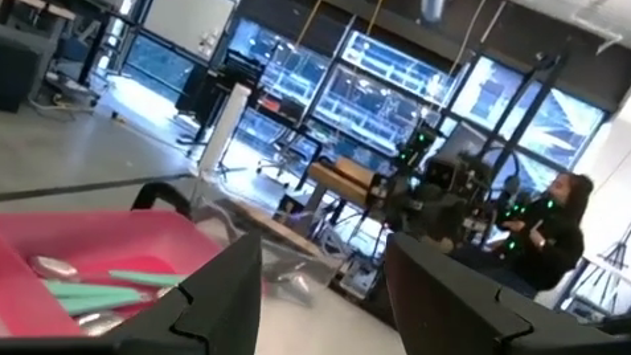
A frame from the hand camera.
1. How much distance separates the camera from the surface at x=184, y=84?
4.49 m
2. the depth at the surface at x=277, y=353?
0.52 m
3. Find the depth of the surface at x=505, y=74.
4.22 m
